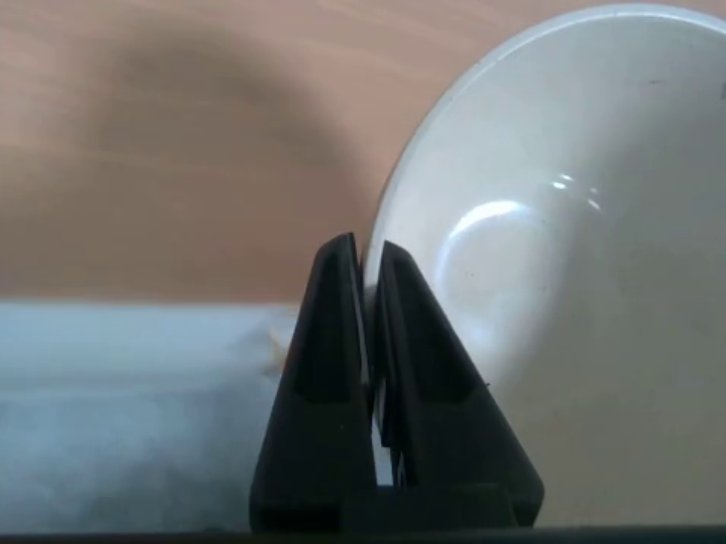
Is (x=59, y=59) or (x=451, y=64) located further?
(x=451, y=64)

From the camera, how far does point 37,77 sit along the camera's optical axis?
19.4cm

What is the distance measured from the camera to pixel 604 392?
17.8 centimetres

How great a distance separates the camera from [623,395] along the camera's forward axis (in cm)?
17.7

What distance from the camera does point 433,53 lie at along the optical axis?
0.986 feet

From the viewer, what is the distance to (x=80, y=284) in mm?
186

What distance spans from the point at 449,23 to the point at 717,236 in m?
0.21

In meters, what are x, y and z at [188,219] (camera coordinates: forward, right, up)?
(0.212, -0.077, 0.023)

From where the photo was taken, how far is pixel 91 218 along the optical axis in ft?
0.63

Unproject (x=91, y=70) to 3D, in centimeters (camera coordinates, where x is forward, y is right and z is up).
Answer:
(20.5, -11.8, 8.8)

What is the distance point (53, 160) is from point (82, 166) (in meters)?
0.01

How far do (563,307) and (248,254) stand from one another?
0.13 metres

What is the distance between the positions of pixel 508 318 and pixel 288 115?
0.15m

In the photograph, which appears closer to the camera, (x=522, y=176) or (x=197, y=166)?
(x=522, y=176)

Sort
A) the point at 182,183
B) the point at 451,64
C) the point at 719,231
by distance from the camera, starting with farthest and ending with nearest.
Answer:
1. the point at 451,64
2. the point at 182,183
3. the point at 719,231

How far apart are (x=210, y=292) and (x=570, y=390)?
0.483 ft

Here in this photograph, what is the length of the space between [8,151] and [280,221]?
0.375ft

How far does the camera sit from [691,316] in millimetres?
172

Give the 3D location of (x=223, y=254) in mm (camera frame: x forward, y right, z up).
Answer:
(217, -63, 8)

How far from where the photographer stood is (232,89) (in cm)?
23.3

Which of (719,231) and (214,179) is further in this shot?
(214,179)

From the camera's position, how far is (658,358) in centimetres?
17.5

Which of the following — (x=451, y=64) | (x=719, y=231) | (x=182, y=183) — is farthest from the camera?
(x=451, y=64)
